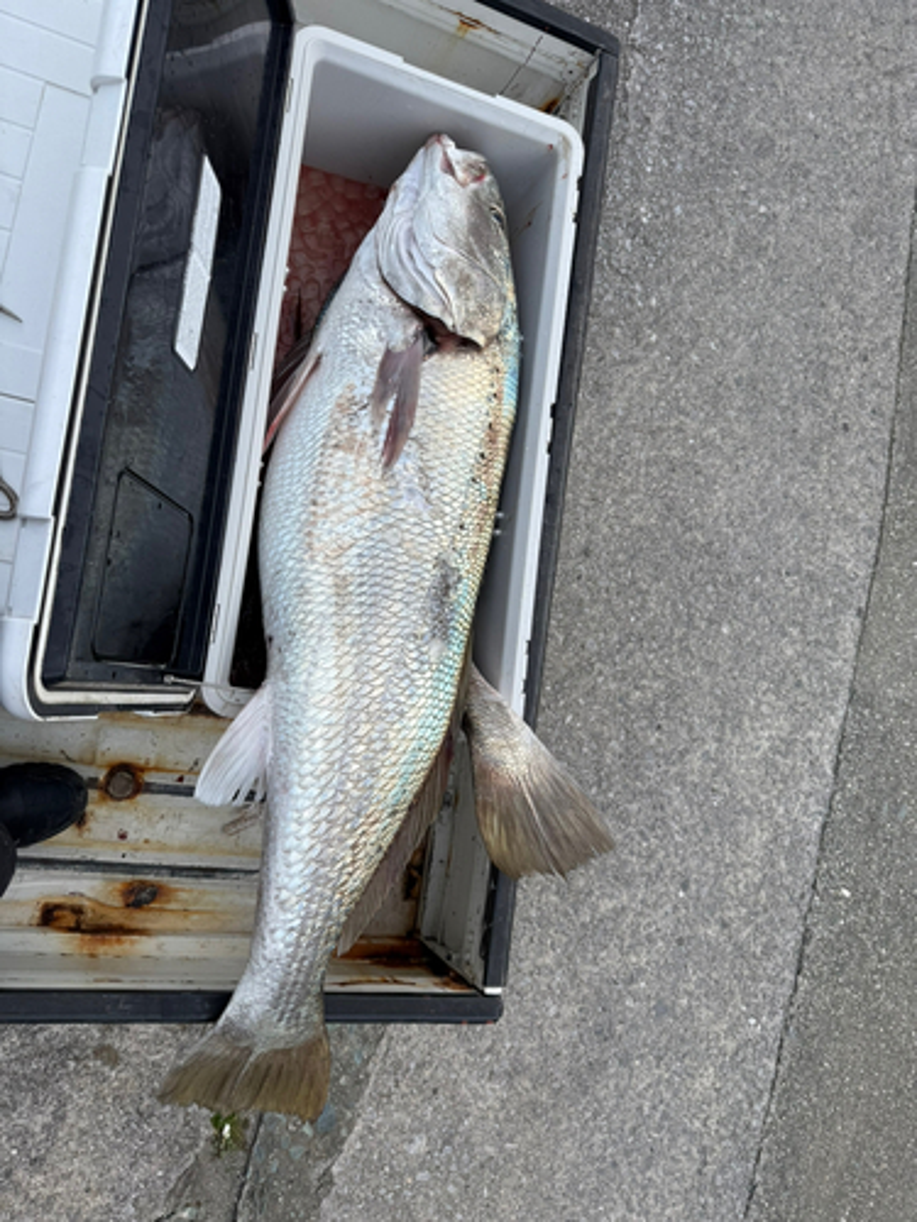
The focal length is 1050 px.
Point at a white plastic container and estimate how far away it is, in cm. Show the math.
Position in the image: (541, 233)
Opposite edges: (424, 72), (507, 697)
Apparent span = √((507 − 424)² + (697 − 72)²) = 630 px
Real span ≈ 75.0 cm
Distance = focal length × real span / apparent span = 1050 × 75.0 / 630 = 125.0 cm
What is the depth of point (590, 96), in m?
1.274
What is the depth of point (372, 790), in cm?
110.9
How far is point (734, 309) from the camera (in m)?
1.766
